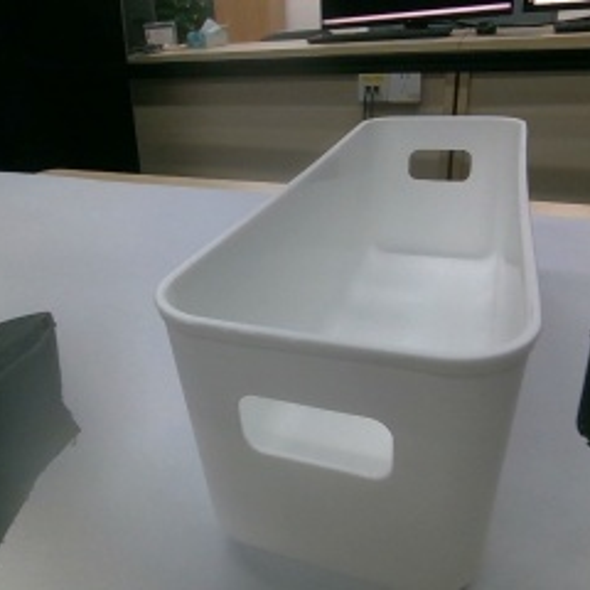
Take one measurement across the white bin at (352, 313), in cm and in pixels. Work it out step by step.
True size ~ 8.5 cm
Edge pixels: (175, 354), (527, 354)
Size in pixels = 527 - 175 = 352 px
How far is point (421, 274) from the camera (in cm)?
35.5
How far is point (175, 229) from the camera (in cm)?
46.3
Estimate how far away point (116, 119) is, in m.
1.461
